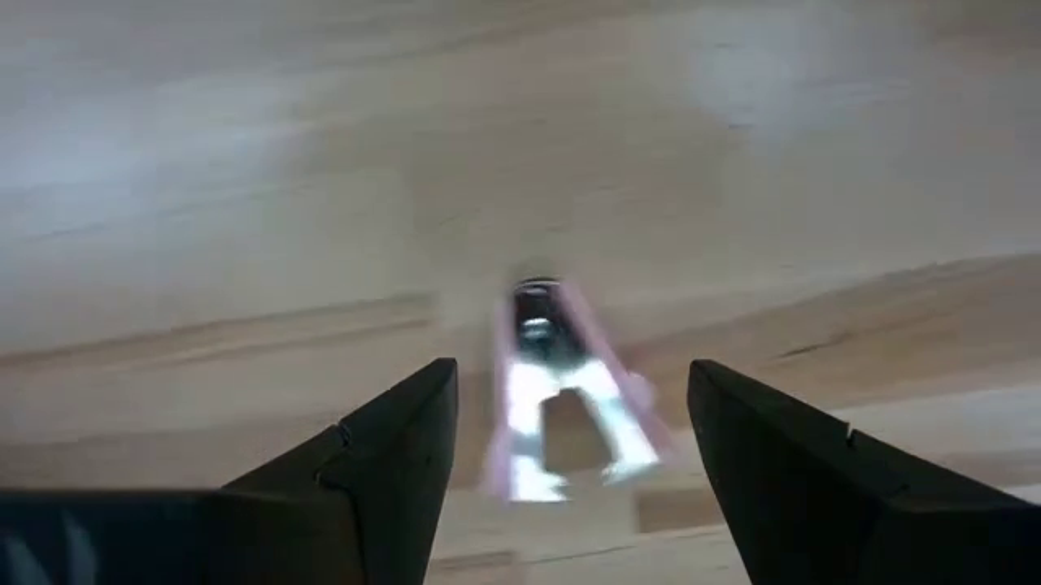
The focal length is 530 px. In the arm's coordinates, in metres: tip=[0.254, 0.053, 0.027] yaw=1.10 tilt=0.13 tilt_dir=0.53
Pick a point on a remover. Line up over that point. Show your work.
Remover: pixel (553, 390)
Spot straight below the gripper: (553, 330)
Error right in the picture ~ 0.001 m
Error up in the picture ~ -0.019 m
Picture right, in the arm's axes = (cos(yaw), sin(yaw)) = (cos(1.10), sin(1.10)) = (0.454, 0.891)
Picture up, in the arm's axes = (-sin(yaw), cos(yaw)) = (-0.891, 0.454)
Move = error right * picture right + error up * picture up = 0.001 * (0.454, 0.891) + (-0.019) * (-0.891, 0.454) = (0.017, -0.008) m
New position = tip + move = (0.254, 0.053) + (0.017, -0.008) = (0.271, 0.045) m
Length of the move = sqrt(0.017**2 + (-0.008)**2) = 0.019 m
Lined up to begin with (within 0.02 m)? 0.019 < 0.02, so yes
